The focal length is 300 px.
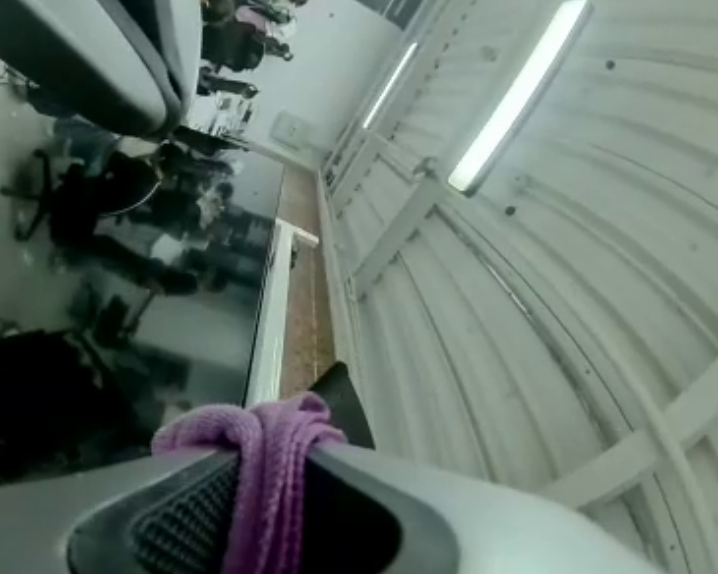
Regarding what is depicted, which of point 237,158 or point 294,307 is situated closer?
point 237,158

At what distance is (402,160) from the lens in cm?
327.2

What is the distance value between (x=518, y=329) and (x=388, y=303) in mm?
1116

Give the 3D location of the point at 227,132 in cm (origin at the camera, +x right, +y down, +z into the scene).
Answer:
(-177.5, -227.1, 370.1)

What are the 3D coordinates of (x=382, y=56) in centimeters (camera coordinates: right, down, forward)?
(60.9, -384.1, 442.4)

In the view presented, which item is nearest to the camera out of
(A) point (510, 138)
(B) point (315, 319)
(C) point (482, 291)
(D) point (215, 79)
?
(A) point (510, 138)

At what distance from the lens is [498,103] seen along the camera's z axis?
1.363 m

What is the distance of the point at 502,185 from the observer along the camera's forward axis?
1776mm

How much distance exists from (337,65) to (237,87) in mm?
2226

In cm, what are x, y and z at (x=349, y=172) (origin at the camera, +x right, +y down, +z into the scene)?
(-9.4, -166.0, 421.9)

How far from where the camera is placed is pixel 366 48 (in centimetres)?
433.0

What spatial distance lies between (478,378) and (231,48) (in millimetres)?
3235

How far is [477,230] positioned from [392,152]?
2194 mm

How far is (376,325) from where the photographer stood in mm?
2347

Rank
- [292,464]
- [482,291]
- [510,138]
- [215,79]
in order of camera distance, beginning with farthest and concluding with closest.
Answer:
[215,79], [482,291], [510,138], [292,464]

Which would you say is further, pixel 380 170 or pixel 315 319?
pixel 380 170

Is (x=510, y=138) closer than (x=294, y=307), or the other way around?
(x=510, y=138)

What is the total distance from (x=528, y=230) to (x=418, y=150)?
1883mm

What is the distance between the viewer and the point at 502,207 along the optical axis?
170.9 cm

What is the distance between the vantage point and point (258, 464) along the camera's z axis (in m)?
0.087

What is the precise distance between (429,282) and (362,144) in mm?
2875

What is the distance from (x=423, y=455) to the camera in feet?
4.650

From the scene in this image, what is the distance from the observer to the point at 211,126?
307.1cm
